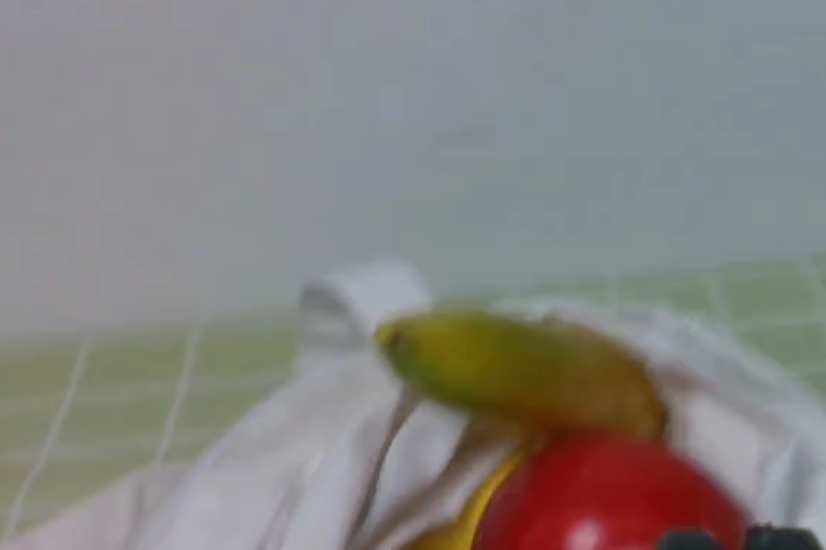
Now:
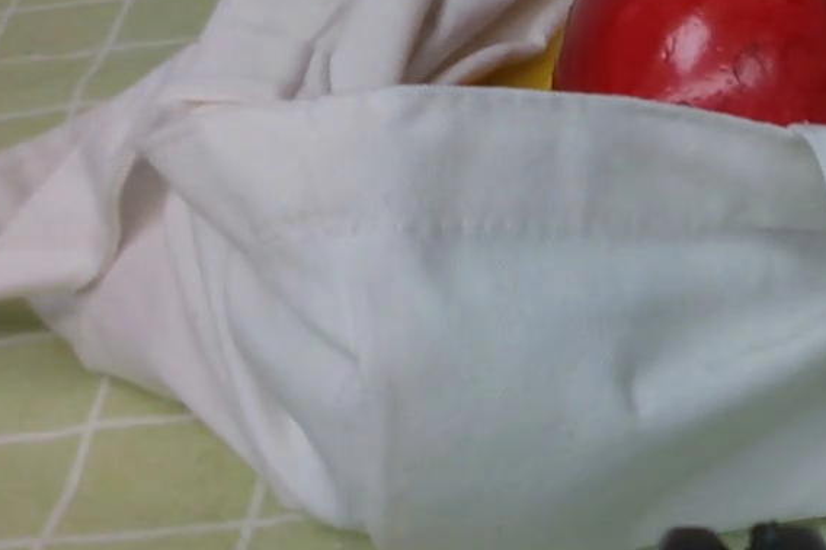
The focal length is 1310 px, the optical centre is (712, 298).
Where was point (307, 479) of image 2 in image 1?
out of view
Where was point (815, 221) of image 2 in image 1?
out of view
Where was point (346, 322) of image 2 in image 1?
out of view
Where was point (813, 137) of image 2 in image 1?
out of view
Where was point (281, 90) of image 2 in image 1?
out of view
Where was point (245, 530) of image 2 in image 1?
out of view
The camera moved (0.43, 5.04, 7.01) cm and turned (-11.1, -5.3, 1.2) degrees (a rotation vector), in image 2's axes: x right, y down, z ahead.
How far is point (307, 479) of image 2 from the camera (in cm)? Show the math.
In image 1: out of view, so can't triangulate
Depth ~ 24.9 cm
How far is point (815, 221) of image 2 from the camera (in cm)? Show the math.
In image 1: out of view, so can't triangulate
Depth ~ 24.3 cm
